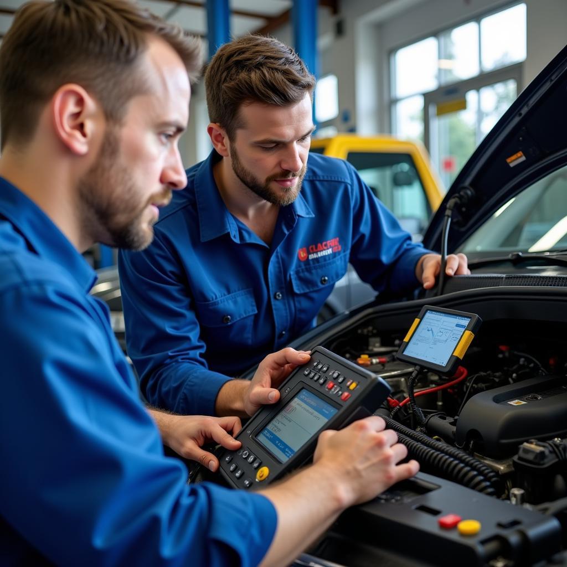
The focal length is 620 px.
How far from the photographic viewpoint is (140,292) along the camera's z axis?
167 centimetres

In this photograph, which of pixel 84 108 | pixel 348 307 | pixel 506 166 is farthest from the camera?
pixel 348 307

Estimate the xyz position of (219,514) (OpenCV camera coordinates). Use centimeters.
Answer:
(-8, 29, 78)

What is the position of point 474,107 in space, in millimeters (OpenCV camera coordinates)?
(2283, -2098, 7414)

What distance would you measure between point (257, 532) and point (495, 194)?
4.63ft

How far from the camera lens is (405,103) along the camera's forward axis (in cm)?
859

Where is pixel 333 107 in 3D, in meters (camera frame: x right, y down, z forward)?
(0.80, -2.81, 9.94)

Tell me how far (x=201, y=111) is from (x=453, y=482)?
1330 centimetres

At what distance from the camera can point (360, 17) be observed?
856cm

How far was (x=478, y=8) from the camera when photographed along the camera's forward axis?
699 centimetres

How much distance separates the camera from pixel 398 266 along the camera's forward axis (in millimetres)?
1930

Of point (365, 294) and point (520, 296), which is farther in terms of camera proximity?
point (365, 294)

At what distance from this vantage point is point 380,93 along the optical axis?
8891 mm

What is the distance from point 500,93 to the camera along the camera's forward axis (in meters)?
7.02

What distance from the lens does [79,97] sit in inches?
34.4

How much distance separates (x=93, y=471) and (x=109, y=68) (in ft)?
1.84

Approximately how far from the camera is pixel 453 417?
1.26 m

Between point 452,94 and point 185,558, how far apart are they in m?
7.64

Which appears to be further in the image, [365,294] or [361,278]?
[365,294]

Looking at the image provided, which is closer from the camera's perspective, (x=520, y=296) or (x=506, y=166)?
(x=520, y=296)

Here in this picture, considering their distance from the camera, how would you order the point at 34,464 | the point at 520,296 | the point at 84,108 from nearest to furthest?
the point at 34,464, the point at 84,108, the point at 520,296

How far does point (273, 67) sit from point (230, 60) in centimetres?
15

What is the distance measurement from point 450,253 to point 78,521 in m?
1.52
